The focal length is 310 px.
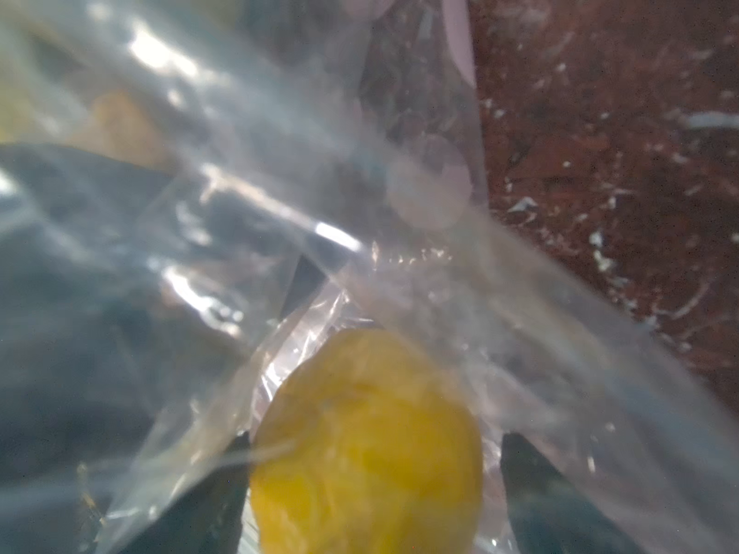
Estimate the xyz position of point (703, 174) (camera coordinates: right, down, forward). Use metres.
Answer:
(0.071, -0.020, 0.065)

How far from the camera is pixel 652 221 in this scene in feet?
0.234

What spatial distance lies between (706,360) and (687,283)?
1.9 centimetres

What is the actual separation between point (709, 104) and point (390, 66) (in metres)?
0.074

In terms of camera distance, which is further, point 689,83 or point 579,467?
point 579,467

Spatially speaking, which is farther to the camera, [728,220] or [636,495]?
[636,495]

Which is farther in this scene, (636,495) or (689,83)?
(636,495)

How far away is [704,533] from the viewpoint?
85mm

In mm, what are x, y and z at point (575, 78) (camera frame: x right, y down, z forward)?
(48, -43, 71)

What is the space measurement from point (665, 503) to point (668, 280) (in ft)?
0.199

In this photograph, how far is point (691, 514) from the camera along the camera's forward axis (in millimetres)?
84

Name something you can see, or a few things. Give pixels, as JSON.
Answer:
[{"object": "pear", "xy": [366, 430]}]

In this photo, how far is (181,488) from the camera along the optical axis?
0.403 ft

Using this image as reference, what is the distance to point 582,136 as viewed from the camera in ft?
0.240

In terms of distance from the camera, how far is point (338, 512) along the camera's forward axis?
6.4 cm

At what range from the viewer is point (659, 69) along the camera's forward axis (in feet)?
0.208

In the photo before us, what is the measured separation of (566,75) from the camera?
0.234ft

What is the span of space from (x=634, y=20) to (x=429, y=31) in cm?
4.6
